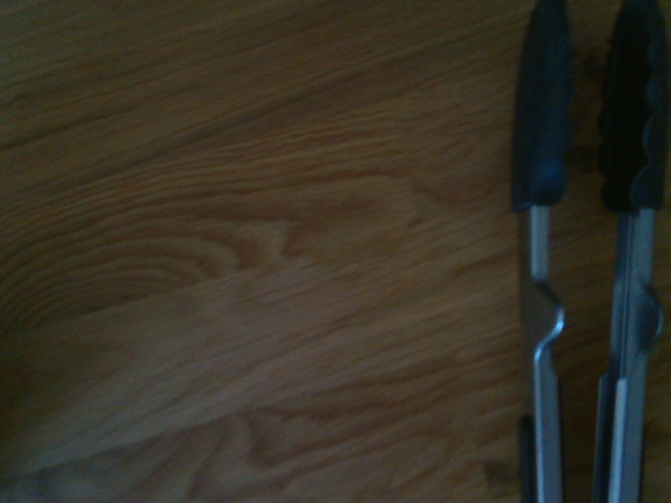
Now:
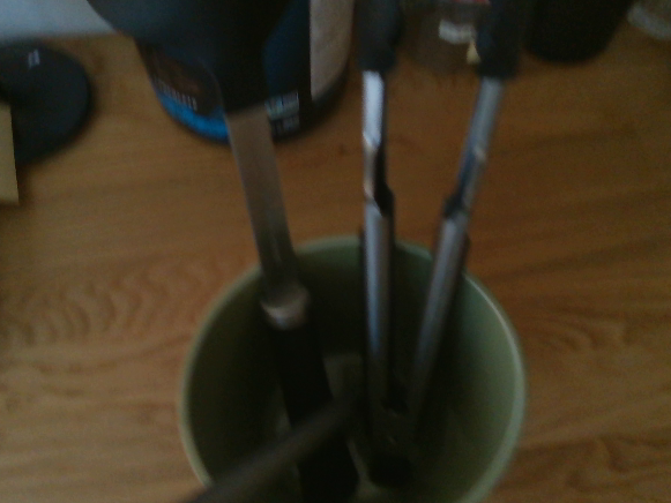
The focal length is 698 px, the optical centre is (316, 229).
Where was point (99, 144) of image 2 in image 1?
out of view
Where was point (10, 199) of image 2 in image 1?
out of view
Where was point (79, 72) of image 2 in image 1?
out of view
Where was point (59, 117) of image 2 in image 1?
out of view
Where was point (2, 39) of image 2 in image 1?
out of view
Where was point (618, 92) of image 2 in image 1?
out of view
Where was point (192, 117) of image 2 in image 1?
out of view
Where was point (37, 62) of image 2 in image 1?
out of view
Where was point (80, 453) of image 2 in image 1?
out of view
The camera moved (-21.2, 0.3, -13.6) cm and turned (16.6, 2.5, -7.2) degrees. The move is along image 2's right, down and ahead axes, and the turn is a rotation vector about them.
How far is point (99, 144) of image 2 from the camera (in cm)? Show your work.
Match in image 1: out of view, so can't triangulate
Estimated depth ≈ 45.4 cm
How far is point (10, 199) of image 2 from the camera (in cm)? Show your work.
Match in image 1: out of view, so can't triangulate
Estimated depth ≈ 42.8 cm
